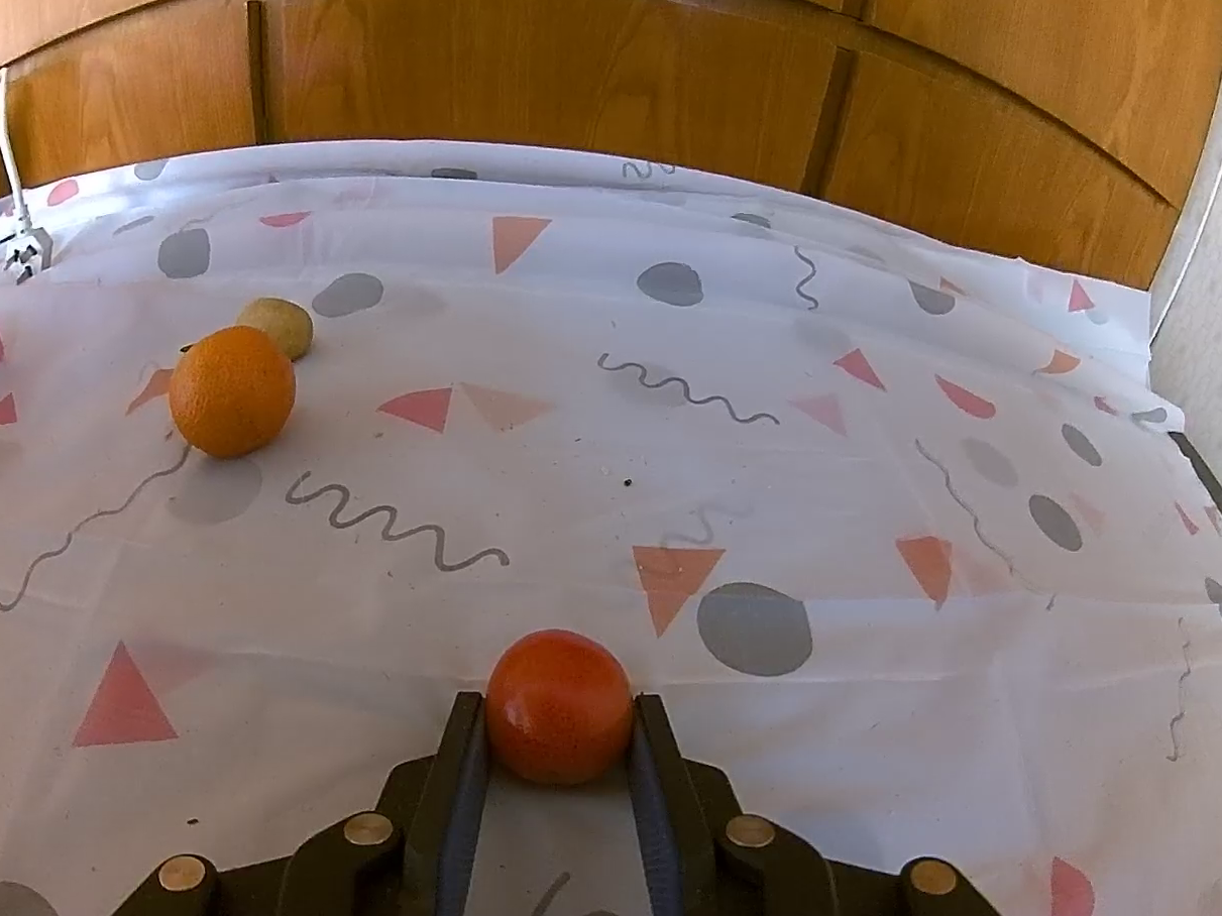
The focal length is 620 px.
Input: For someone opposite the camera, to bring the red-orange tomato-like fruit at 556,696 closer to the small tan fruit at 287,323, should I say move it to your right or left? Format: JSON
Output: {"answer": "right"}
Input: If a robot misplaced the small tan fruit at 287,323 onto the red-orange tomato-like fruit at 556,696's location, which direction in the image fixes it, right or left? Format: JSON
Output: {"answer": "left"}
Input: Which of the small tan fruit at 287,323 or the red-orange tomato-like fruit at 556,696 would a ball rolled straight from the camera at constant speed take longer to hit, if aimed at each in turn? Format: JSON
Output: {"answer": "the small tan fruit"}
